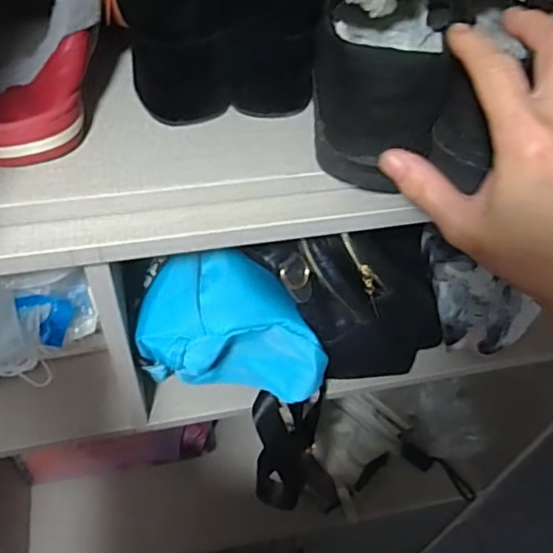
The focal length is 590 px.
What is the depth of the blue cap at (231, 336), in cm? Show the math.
Opposite edges: (134, 340), (319, 340)
Real span ≈ 16.5 cm
Apparent span = 319 - 134 = 185 px
Depth = focal length × real span / apparent span = 590 × 16.5 / 185 = 52.6 cm
